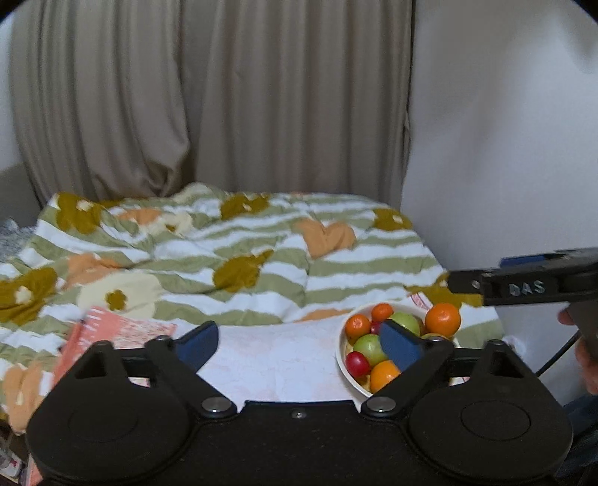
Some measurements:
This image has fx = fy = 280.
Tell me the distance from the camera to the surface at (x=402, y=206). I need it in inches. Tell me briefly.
It's about 55.8 inches away.
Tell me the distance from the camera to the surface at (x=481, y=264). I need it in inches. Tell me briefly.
It's about 34.3 inches away.
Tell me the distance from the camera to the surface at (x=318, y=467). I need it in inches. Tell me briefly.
It's about 1.7 inches away.
